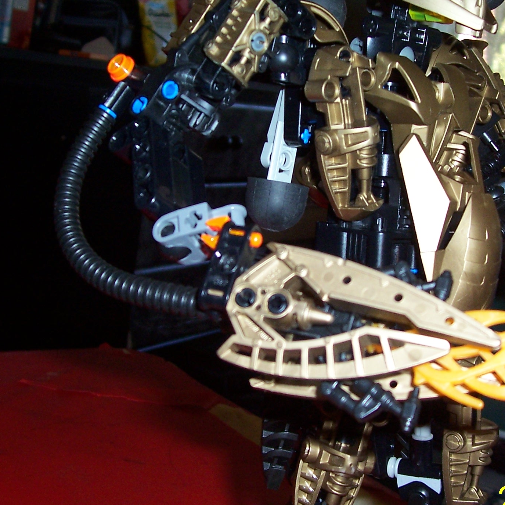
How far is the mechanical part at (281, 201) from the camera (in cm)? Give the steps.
Endpoints: (245, 202), (307, 202)
True size ≈ 2.3 cm
Size in pixels = 307 - 245 = 62 px
Focal length ≈ 920 px
Depth = focal length · true size / size in pixels = 920 · 2.3 / 62 = 34.1 cm
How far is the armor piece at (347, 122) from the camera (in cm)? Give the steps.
Endpoints: (335, 44), (353, 220)
True size ≈ 6.7 cm
Size in pixels = √((353 - 335)² + (220 - 44)²) = 177 px
Depth = focal length · true size / size in pixels = 920 · 6.7 / 177 = 34.8 cm
